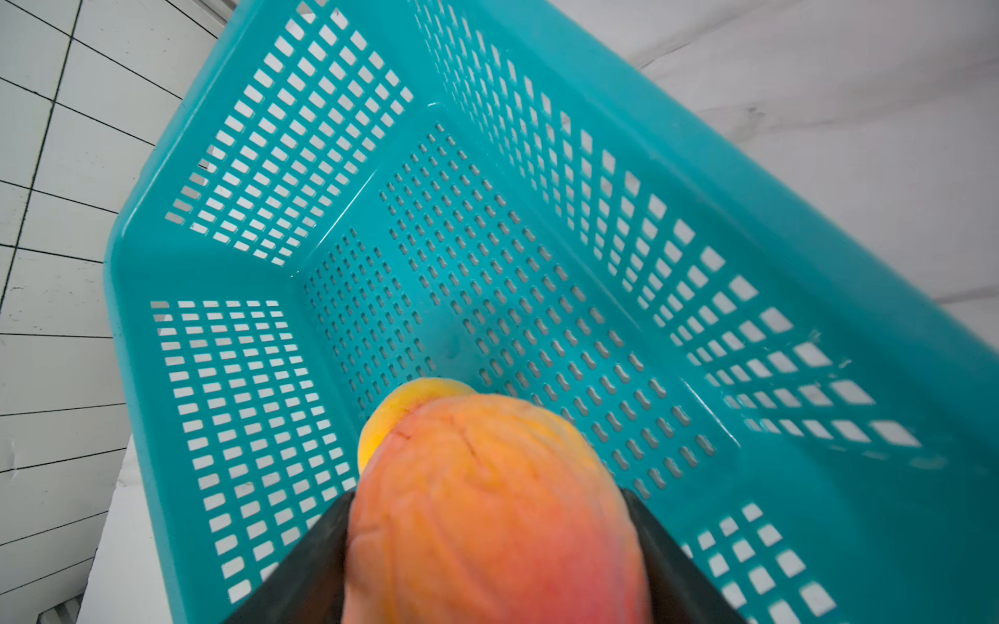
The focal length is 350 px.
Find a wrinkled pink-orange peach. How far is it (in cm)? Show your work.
Pixel: (484, 484)
Edge pixels: (351, 509), (626, 509)
Apparent span = 626 - 351 = 275 px
Real span: about 5.5 cm
Depth = focal length * real span / apparent span = 350 * 5.5 / 275 = 7.0 cm
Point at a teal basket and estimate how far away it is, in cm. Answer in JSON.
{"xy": [424, 193], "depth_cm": 24.9}
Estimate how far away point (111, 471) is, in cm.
44.9
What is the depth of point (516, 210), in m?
0.217
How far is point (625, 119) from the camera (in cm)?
9.5
